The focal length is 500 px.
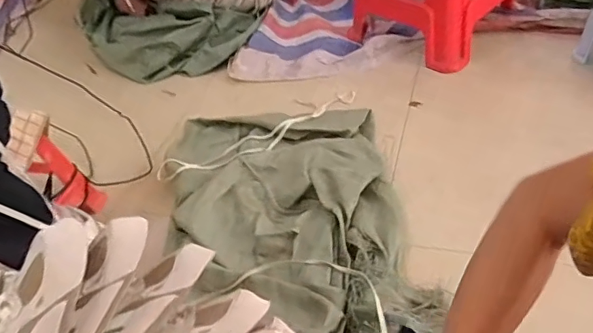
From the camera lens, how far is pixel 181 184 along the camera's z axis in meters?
1.145

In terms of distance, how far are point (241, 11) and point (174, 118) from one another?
0.500 meters

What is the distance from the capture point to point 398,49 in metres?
1.436

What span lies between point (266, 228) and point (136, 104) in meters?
0.692

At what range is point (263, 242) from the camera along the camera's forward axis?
0.956 metres

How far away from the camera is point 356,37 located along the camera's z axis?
1.607m

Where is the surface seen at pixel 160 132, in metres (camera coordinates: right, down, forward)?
(-0.373, -0.094, 1.441)

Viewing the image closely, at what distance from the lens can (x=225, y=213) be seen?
103.3 centimetres

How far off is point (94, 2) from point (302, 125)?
97.2 centimetres

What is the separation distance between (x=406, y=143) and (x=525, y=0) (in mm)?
838

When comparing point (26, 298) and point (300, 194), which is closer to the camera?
point (26, 298)

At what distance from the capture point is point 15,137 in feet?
3.260

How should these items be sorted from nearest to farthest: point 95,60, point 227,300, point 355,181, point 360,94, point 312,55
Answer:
point 227,300 < point 355,181 < point 360,94 < point 312,55 < point 95,60

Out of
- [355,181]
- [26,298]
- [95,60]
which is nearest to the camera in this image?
[26,298]

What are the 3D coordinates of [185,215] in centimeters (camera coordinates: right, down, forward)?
(-21.9, 9.7, 104.1)

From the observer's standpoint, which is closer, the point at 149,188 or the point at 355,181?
the point at 355,181

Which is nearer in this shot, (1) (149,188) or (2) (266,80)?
(1) (149,188)

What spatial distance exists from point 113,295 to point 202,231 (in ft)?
1.681

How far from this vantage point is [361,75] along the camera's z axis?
1.389 metres

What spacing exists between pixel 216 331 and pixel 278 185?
53.7 centimetres

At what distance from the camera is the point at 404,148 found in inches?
45.49

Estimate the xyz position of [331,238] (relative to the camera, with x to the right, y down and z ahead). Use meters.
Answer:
(0.066, 0.134, 0.929)

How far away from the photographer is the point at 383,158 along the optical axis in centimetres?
115.3
